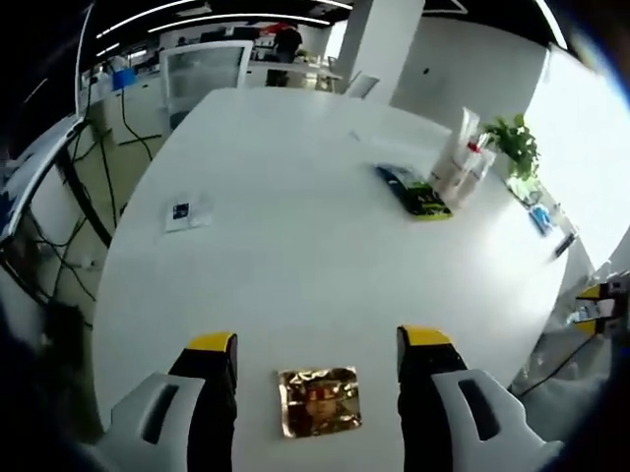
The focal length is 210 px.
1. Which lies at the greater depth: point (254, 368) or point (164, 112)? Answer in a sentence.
My answer is point (164, 112).
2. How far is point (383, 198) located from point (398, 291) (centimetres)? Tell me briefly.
approx 15.7 cm
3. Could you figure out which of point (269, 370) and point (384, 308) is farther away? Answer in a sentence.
Point (384, 308) is more distant.
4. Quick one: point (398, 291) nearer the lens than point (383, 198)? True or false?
True
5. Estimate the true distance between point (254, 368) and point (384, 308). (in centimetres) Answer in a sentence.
The distance is about 13.2 cm.
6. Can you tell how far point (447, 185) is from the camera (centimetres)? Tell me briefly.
About 32.4 cm.
